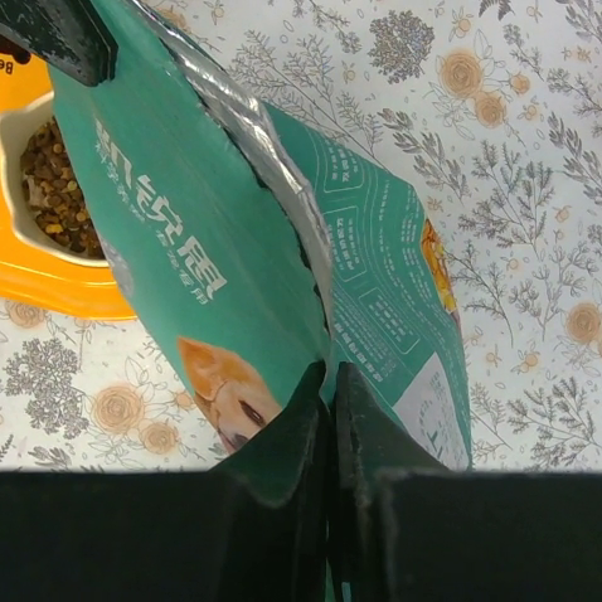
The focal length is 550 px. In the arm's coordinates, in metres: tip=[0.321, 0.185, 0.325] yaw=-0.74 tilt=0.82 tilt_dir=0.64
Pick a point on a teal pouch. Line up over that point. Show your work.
Teal pouch: pixel (271, 242)
Going straight down, the gripper lands at: (262, 300)
Gap right in the image ≈ -0.018 m
Gap up in the image ≈ 0.035 m
Image right, in the arm's axes = (cos(yaw), sin(yaw)) = (cos(-0.74), sin(-0.74)) = (0.738, -0.674)
Image up, in the arm's axes = (-sin(yaw), cos(yaw)) = (0.674, 0.738)
Move = gap right × image right + gap up × image up = -0.018 × (0.738, -0.674) + 0.035 × (0.674, 0.738) = (0.010, 0.038) m
Goal = tip + move = (0.321, 0.185) + (0.010, 0.038) = (0.331, 0.223) m
Length of the move = √(0.010² + 0.038²) = 0.039 m
Lined up before the move (within 0.02 m)? 0.039 ≥ 0.02, so no
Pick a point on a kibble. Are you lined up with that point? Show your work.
Kibble: pixel (52, 192)
Going straight down, the gripper lands at: (262, 300)
Gap right in the image ≈ -0.151 m
Gap up in the image ≈ 0.083 m
Image right, in the arm's axes = (cos(yaw), sin(yaw)) = (cos(-0.74), sin(-0.74)) = (0.738, -0.674)
Image up, in the arm's axes = (-sin(yaw), cos(yaw)) = (0.674, 0.738)
Move = gap right × image right + gap up × image up = -0.151 × (0.738, -0.674) + 0.083 × (0.674, 0.738) = (-0.055, 0.163) m
Goal = tip + move = (0.321, 0.185) + (-0.055, 0.163) = (0.266, 0.348) m
Length of the move = √((-0.055)² + 0.163²) = 0.172 m
Lined up (within 0.02 m)? 0.172 ≥ 0.02, so no
